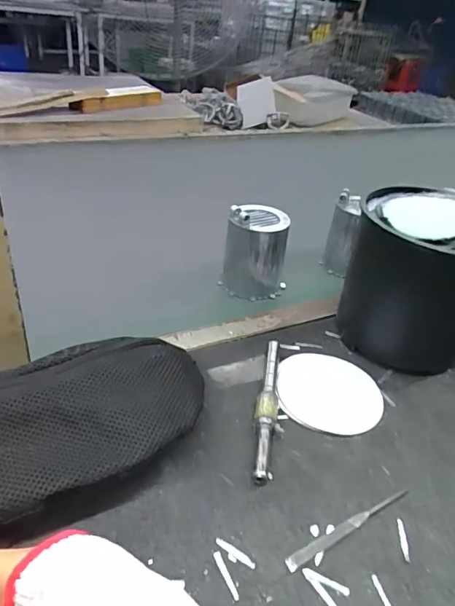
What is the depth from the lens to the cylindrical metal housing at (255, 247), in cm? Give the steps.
Edge pixels: (253, 204), (253, 301)
True size across the line of sight ≈ 14.2 cm
Apparent size = 301 − 204 = 97 px
Focal length ≈ 460 px
Distance = focal length × true size / apparent size = 460 × 14.2 / 97 = 67.3 cm
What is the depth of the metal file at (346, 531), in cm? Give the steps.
Edge pixels: (286, 567), (404, 490)
True size across the line of sight ≈ 12.0 cm
Apparent size = √((404 − 286)² + (567 − 490)²) = 141 px
Distance = focal length × true size / apparent size = 460 × 12.0 / 141 = 39.1 cm
